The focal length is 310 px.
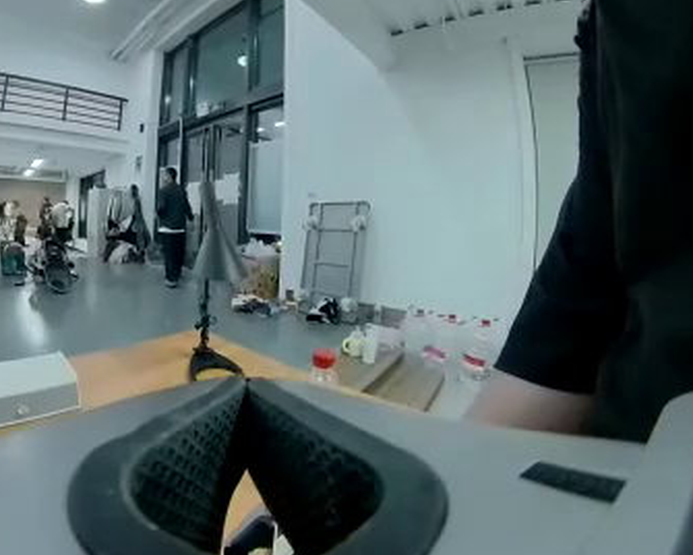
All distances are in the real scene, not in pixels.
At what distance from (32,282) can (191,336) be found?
3390 mm

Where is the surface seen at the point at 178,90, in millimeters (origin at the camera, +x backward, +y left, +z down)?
(-4109, 2661, -3166)

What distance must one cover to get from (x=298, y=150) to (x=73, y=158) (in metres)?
4.625

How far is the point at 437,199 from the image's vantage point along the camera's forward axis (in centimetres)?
268.3

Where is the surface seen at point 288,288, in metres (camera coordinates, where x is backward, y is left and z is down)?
(-3.400, 0.618, 0.132)

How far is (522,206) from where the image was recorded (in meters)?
2.425

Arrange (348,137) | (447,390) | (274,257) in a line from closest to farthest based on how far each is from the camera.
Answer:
(447,390) < (348,137) < (274,257)

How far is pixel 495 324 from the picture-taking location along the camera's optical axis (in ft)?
8.345

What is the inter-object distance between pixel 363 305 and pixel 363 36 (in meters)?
2.343

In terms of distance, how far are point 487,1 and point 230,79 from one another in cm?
347.3

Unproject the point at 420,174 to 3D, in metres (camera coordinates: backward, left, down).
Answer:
(-2.700, -0.671, -0.862)

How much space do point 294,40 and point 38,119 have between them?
4.320m

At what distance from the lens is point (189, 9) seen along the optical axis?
328.2 centimetres

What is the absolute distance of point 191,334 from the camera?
1.003 meters

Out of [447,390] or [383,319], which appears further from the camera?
[383,319]

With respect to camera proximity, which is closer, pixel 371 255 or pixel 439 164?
pixel 439 164

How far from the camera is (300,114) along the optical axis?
3.062m

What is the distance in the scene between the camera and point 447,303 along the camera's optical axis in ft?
9.086

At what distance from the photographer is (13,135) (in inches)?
106.24

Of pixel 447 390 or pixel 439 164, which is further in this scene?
pixel 439 164

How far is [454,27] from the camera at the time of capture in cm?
226.8

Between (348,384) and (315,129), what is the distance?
2.435m

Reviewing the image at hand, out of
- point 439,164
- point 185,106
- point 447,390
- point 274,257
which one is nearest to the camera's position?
point 447,390
